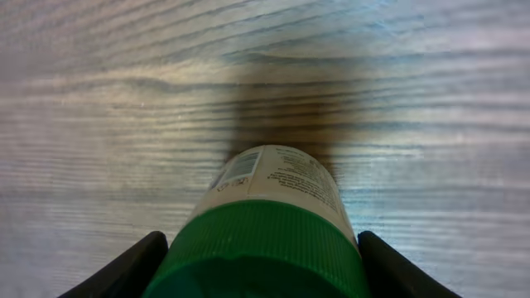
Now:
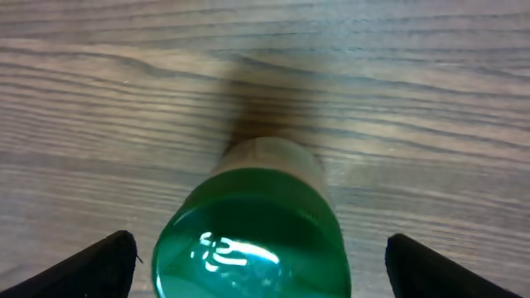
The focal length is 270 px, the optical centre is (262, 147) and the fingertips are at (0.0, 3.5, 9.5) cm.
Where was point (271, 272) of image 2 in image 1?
out of view
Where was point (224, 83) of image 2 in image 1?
[245, 88]
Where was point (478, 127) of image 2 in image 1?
out of view
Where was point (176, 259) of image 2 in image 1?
out of view
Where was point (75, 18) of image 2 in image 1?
[85, 47]
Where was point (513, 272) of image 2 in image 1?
out of view
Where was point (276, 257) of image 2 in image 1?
out of view
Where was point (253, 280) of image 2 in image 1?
out of view
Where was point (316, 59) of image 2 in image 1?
[349, 41]
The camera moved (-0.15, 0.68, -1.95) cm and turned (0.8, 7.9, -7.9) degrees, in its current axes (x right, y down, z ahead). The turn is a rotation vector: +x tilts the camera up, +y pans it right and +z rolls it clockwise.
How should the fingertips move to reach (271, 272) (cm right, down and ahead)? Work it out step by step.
Same point in image 1: out of view, so can't triangulate
Estimated depth ≈ 7.7 cm
Right of the camera = (x − centre x) × depth / focal length = (271 − 262) × 7.7 / 270 = 0.3 cm
Down from the camera = (y − centre y) × depth / focal length = (272 − 147) × 7.7 / 270 = 3.6 cm
From the fingertips = (right, down, depth) − fingertips = (0.3, 3.6, 7.7) − (0.0, 3.5, 9.5) = (0.3, 0.1, -1.8) cm
Between the fingers? yes
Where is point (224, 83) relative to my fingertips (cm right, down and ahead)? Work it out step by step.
Same point in image 1: (245, 88)
Lens distortion: small
With the camera's turn undone = (245, 88) rotated by (-0.8, -7.9, 7.9) degrees = (215, 87)
Shift in x = 215 − 224 = -9 px, too small to triangulate
Estimated depth ≈ 15.4 cm
Right of the camera = (x − centre x) × depth / focal length = (224 − 262) × 15.4 / 270 = -2.2 cm
Down from the camera = (y − centre y) × depth / focal length = (83 − 147) × 15.4 / 270 = -3.7 cm
From the fingertips = (right, down, depth) − fingertips = (-2.2, -3.7, 15.4) − (0.0, 3.5, 9.5) = (-2.2, -7.2, 5.9) cm
Between the fingers? no
